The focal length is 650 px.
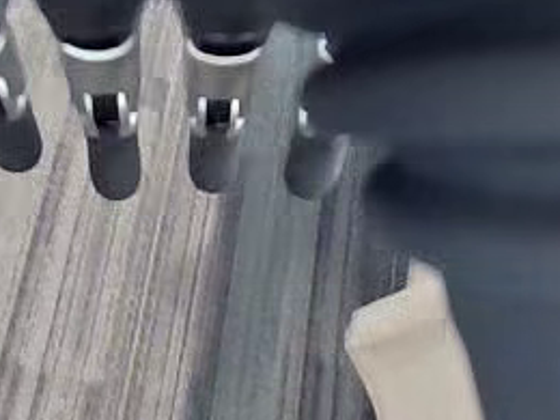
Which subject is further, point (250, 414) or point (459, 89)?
point (250, 414)

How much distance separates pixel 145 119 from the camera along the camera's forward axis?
67.1 centimetres

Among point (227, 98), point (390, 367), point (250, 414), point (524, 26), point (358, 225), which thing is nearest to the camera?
point (524, 26)

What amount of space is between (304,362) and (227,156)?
52.3cm

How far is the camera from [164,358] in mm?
592

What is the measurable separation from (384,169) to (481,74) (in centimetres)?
2.5

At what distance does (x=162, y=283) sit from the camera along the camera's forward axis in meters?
0.617

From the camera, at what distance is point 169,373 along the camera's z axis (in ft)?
1.931

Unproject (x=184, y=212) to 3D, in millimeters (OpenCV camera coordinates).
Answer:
(-98, 3, 656)

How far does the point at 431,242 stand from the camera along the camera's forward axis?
0.076 meters

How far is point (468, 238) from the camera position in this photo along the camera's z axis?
0.074 meters

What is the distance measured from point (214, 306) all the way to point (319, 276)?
130 mm

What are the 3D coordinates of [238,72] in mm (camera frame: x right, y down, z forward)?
(-8, -25, 124)

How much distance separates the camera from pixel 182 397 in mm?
587

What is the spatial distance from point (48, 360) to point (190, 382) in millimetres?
135

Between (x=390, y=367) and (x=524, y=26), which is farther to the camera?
(x=390, y=367)

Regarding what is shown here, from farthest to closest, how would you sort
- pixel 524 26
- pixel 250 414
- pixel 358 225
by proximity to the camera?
1. pixel 358 225
2. pixel 250 414
3. pixel 524 26

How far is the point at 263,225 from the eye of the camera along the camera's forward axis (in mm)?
696

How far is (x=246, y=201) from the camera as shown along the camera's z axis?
0.696 m

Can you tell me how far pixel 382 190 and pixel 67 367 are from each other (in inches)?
20.66

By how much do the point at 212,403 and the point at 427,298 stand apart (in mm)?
256

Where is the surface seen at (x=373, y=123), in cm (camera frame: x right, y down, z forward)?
(0.9, -0.9, 6.9)
